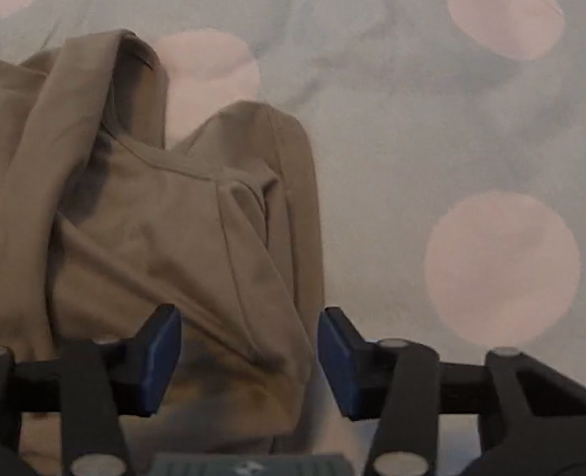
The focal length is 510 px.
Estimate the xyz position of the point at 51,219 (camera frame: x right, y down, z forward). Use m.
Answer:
(-0.080, -0.005, 0.159)

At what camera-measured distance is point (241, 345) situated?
0.159 m

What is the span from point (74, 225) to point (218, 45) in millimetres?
136

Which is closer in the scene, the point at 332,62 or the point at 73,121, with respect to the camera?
the point at 73,121

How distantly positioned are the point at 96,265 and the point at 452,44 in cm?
20.3

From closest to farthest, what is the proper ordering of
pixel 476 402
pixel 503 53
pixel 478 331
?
pixel 476 402
pixel 478 331
pixel 503 53

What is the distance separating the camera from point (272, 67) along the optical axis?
250 mm

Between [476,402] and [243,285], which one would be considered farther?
[243,285]

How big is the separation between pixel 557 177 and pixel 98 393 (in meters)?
0.218

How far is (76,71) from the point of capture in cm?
17.8

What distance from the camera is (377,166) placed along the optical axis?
0.746 ft

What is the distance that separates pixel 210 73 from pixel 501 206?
0.155 meters

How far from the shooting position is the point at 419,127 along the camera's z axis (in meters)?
0.233

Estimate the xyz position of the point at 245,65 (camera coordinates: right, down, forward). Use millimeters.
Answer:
(-24, -87, 252)

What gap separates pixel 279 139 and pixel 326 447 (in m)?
0.126

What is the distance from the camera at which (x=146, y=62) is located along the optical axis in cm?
23.9

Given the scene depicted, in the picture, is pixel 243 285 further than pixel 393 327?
No

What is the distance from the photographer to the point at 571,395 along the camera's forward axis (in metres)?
0.075

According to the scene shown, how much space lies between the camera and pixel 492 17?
25.2 centimetres

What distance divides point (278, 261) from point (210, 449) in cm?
6.9

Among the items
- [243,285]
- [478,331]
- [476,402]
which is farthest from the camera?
[478,331]

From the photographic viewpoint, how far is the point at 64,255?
0.537 ft

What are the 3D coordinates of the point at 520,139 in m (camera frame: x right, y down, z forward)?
(0.109, -0.045, 0.227)
